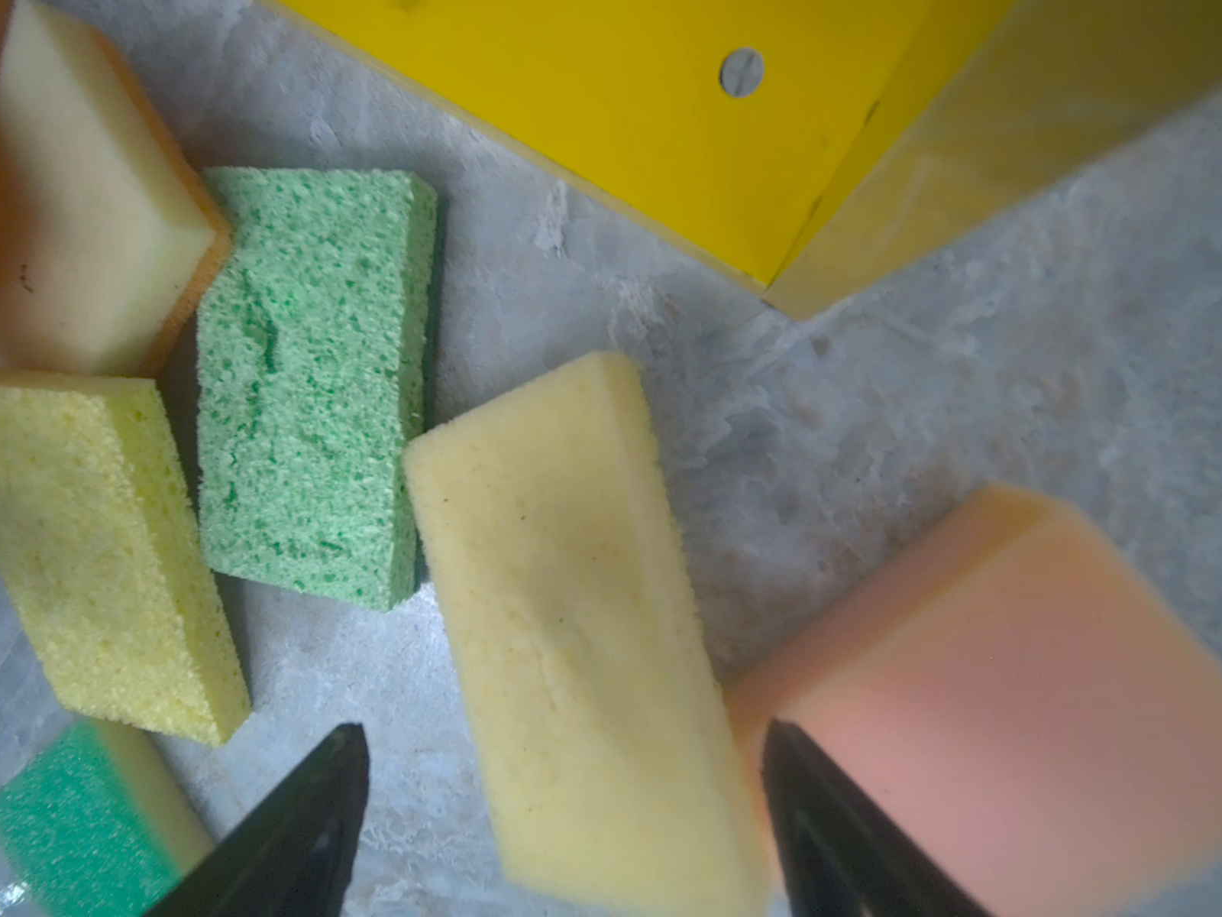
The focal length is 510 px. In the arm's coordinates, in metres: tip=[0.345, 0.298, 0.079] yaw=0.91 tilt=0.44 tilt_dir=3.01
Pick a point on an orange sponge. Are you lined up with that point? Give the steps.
Orange sponge: pixel (1021, 675)
Where the gripper would land: (584, 680)
Error right in the image: about 0.089 m
Error up in the image: about 0.009 m
Image right, in the arm's axes = (cos(yaw), sin(yaw)) = (cos(0.91), sin(0.91)) = (0.614, 0.790)
Image up, in the arm's axes = (-sin(yaw), cos(yaw)) = (-0.790, 0.614)
Move = error right * image right + error up * image up = 0.089 * (0.614, 0.790) + 0.009 * (-0.790, 0.614) = (0.048, 0.076) m
Target = tip + move = (0.345, 0.298) + (0.048, 0.076) = (0.393, 0.374) m
Distance to move = sqrt(0.048^2 + 0.076^2) = 0.090 m
Lined up (within 0.02 m)? 0.090 >= 0.02, so no
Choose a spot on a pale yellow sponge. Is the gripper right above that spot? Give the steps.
Pale yellow sponge: pixel (568, 604)
Where the gripper would land: (584, 680)
Error right in the image: about -0.004 m
Error up in the image: about 0.017 m
Image right, in the arm's axes = (cos(yaw), sin(yaw)) = (cos(0.91), sin(0.91)) = (0.614, 0.790)
Image up, in the arm's axes = (-sin(yaw), cos(yaw)) = (-0.790, 0.614)
Move = error right * image right + error up * image up = -0.004 * (0.614, 0.790) + 0.017 * (-0.790, 0.614) = (-0.016, 0.007) m
Target = tip + move = (0.345, 0.298) + (-0.016, 0.007) = (0.329, 0.305) m
Distance to move = sqrt((-0.016)^2 + 0.007^2) = 0.017 m
Lined up (within 0.02 m)? 0.017 < 0.02, so yes
